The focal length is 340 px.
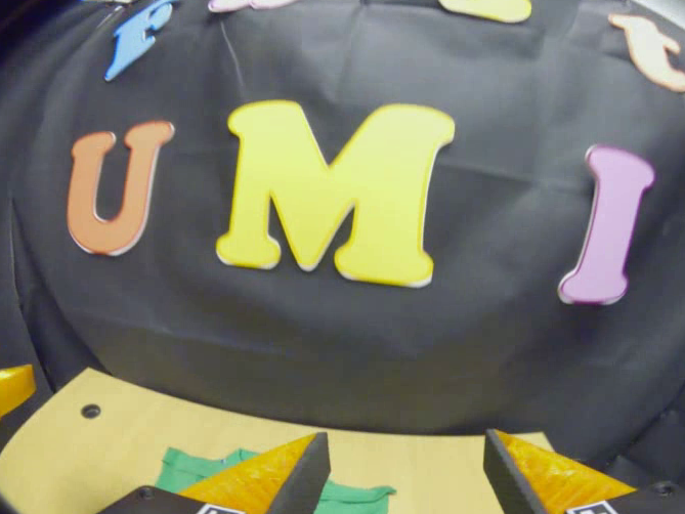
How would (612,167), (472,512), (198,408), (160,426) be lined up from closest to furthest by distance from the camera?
(472,512) < (612,167) < (160,426) < (198,408)

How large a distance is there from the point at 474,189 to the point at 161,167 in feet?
1.779

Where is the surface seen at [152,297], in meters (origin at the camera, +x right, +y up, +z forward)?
(-0.380, -0.074, 0.559)

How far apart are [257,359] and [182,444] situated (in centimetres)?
26.2

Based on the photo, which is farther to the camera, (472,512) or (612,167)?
(612,167)

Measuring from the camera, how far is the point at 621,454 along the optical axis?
1.554 ft

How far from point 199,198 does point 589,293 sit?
0.696 metres

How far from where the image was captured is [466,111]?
44.3cm

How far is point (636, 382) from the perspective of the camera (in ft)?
1.458

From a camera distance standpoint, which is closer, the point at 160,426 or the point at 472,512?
the point at 472,512

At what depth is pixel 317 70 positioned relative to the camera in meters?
0.466

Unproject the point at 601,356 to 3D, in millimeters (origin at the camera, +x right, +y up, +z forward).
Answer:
(497, -208, 456)

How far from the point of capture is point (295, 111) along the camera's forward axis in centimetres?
47.9

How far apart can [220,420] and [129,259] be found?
16.22 inches

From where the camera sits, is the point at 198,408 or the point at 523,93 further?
the point at 198,408

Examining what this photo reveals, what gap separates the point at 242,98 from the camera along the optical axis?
0.484m

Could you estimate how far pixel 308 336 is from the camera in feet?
1.738

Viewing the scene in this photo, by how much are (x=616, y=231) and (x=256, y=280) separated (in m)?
0.625

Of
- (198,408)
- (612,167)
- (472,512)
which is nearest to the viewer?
(472,512)

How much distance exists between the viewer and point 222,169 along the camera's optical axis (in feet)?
1.653

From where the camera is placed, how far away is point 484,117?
440 mm

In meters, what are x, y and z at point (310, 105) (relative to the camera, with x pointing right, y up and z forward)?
(-0.062, 0.278, 0.476)

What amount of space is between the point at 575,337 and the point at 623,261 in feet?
0.607
